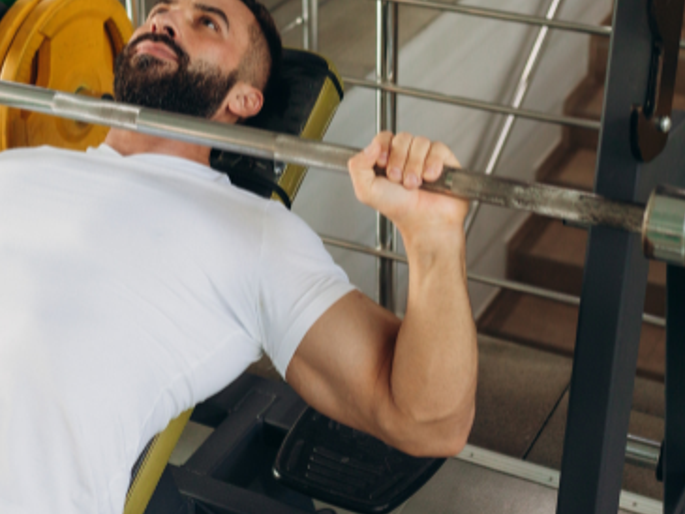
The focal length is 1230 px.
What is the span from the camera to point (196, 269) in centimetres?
142

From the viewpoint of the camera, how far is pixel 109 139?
5.39ft

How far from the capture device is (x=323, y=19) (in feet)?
11.5

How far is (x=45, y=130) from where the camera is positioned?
6.41ft

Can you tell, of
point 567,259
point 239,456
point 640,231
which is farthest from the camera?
point 567,259

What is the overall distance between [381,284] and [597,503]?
4.42 feet

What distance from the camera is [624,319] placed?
1266 millimetres

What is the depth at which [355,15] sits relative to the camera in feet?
11.6

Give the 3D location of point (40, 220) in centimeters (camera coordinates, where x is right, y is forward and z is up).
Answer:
(-35, 142, 4)

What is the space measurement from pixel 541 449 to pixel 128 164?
1.02 m

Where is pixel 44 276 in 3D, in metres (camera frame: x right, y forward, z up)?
(-0.34, 1.37, -0.02)

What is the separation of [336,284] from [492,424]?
0.93m

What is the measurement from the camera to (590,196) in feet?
3.86

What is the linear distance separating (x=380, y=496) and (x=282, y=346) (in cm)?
39

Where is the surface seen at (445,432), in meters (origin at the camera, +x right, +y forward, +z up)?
(0.11, 1.38, -0.19)

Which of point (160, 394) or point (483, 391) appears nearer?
point (160, 394)

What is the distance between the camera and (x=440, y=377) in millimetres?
1329

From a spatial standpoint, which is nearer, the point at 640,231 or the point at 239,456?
the point at 640,231

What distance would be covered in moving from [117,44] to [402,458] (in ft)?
2.86

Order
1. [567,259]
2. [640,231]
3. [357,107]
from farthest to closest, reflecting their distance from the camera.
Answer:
[567,259] → [357,107] → [640,231]

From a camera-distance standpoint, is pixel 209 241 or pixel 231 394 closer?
pixel 209 241

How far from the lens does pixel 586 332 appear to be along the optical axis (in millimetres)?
1275

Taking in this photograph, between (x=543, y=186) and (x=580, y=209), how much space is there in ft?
0.14
